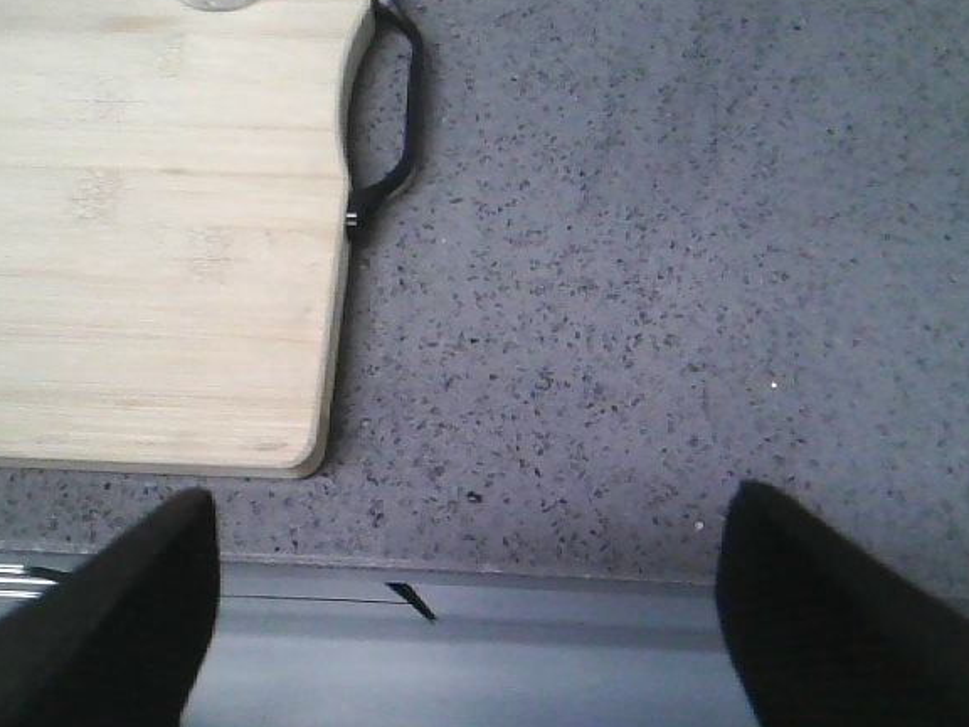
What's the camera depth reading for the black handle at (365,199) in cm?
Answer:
About 28.1 centimeters
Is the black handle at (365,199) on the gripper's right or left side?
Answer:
Left
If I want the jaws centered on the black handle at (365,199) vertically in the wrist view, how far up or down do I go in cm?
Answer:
Up 1.1 centimeters
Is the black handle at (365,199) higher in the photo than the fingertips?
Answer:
Yes
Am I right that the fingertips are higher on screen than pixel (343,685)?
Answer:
Yes
